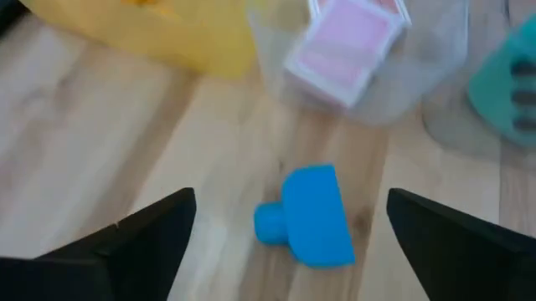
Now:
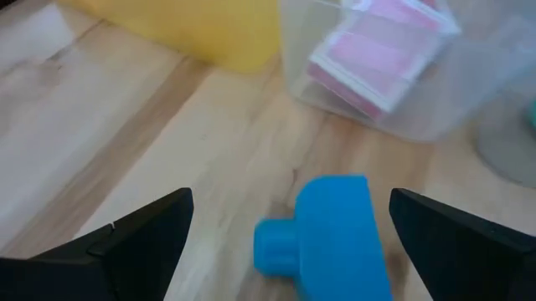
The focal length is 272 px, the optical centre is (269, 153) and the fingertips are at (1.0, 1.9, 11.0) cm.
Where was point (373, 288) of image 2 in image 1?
[339, 246]
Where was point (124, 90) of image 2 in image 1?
[132, 107]
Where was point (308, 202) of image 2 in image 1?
[291, 191]
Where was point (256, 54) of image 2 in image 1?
[239, 64]
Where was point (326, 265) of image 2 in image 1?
[307, 235]
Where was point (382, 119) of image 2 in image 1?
[348, 109]
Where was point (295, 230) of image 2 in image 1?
[283, 212]
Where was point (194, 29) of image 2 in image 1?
[184, 50]
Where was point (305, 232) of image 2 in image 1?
[291, 214]
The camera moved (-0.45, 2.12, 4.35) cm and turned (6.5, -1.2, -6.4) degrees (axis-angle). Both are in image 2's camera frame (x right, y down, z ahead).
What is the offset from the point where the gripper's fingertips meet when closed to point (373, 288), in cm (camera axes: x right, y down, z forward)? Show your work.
Match in image 1: (339, 246)
Lens distortion: small
Corrected for the turn = (339, 246) rotated by (-6.5, 1.2, 6.4) degrees = (335, 291)
Parallax in x = 335 - 373 = -38 px
Pixels from centre = 335 - 269 = 66 px
Depth = (focal length * move right - pixels from centre * move ahead) / parallax = (272 * (-0.45) - 66 * 4.35) / (-38) = (-122.4 - 287.1) / (-38) = -409.5 / (-38) = 10.8 cm
Right of the camera = (x - centre x) * depth / focal length = (373 - 269) * 10.8 / 272 = 4.1 cm
Down from the camera = (y - centre y) * depth / focal length = (288 - 153) * 10.8 / 272 = 5.4 cm
Offset = (right, down, depth) - fingertips = (4.1, 5.4, 10.8) - (1.0, 1.9, 11.0) = (3.1, 3.5, -0.2) cm
Would closing now pinch that exact spot? no
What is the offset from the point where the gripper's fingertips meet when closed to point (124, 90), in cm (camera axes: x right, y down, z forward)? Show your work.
Match in image 1: (132, 107)
Lens distortion: small
Corrected for the turn = (132, 107) rotated by (-6.5, 1.2, 6.4) degrees = (145, 124)
Parallax in y = 124 - 90 = 34 px
Pixels from centre = 124 - 153 = -29 px
Depth = (focal length * move down - pixels from centre * move ahead) / parallax = (272 * 2.12 - (-29) * 4.35) / 34 = (576.64 - (-126.15)) / 34 = 702.79 / 34 = 20.7 cm
Right of the camera ≈ -11.2 cm
Down from the camera ≈ -4.8 cm
Offset = (right, down, depth) - fingertips = (-11.2, -4.8, 20.7) - (1.0, 1.9, 11.0) = (-12.2, -6.7, 9.7) cm
Would closing now pinch that exact spot? no
